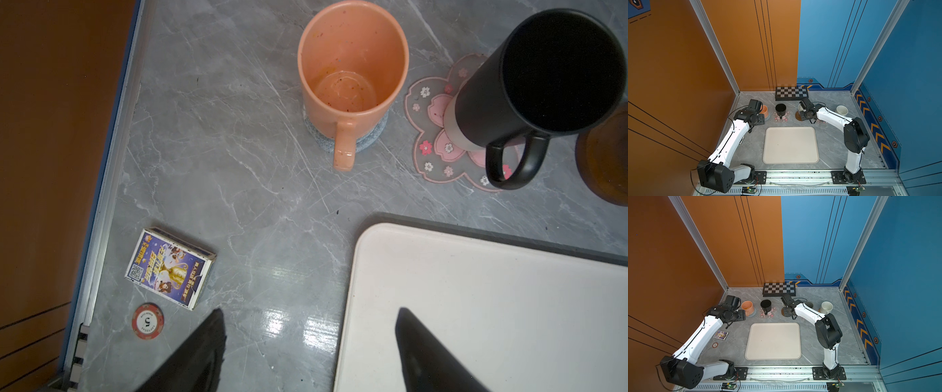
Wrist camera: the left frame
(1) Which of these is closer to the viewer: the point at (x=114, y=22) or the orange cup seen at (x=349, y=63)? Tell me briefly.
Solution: Closer: the orange cup seen at (x=349, y=63)
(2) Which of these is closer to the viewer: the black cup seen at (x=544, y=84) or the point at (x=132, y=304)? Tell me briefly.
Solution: Closer: the black cup seen at (x=544, y=84)
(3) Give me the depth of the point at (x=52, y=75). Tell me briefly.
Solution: About 0.264 metres.
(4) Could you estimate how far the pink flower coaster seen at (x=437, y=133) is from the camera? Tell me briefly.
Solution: Estimated at 0.275 metres.
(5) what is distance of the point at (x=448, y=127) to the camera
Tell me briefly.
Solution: Its depth is about 0.261 metres.
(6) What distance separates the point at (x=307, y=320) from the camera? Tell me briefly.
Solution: Roughly 0.273 metres.
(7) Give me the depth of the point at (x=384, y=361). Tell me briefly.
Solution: That's 0.265 metres.
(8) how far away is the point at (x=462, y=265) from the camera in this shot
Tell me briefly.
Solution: I'd say 0.265 metres.
